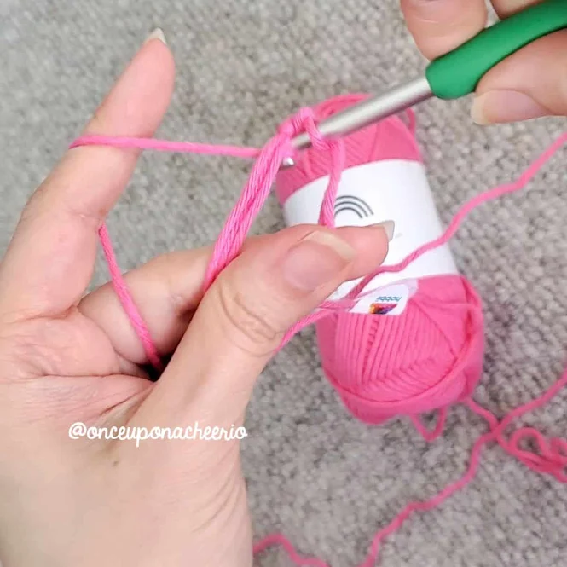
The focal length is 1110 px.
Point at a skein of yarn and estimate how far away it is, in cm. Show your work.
Location: (407, 304)
Edges: (345, 97), (430, 437)
Apparent size = √((430 − 345)² + (437 − 97)²) = 350 px
Real size ≈ 11.5 cm
Depth = focal length × real size ÷ apparent size = 1110 × 11.5 ÷ 350 = 36.5 cm
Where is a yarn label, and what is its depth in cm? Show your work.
Location: (375, 207)
Edges: (344, 171), (419, 277)
Apparent size = √((419 − 344)² + (277 − 171)²) = 130 px
Real size ≈ 4.3 cm
Depth = focal length × real size ÷ apparent size = 1110 × 4.3 ÷ 130 = 36.7 cm
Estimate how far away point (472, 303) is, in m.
0.38
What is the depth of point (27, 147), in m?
0.45
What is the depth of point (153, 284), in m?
0.31
